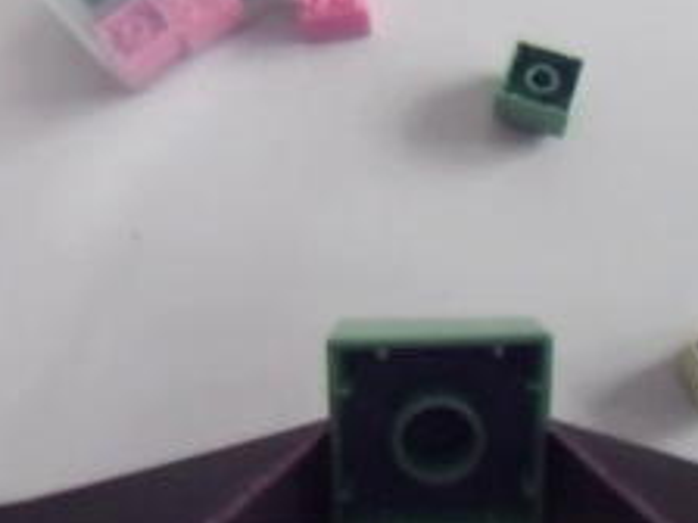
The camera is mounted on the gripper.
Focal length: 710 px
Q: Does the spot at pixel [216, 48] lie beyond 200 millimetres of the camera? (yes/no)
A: yes
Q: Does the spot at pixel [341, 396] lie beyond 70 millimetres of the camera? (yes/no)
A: yes
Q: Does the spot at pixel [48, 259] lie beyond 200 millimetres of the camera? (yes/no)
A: yes
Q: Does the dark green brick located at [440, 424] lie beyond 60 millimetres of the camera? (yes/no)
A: yes
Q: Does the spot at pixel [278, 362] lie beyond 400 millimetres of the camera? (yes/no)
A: no
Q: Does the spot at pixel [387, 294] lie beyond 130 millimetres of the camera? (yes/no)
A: yes
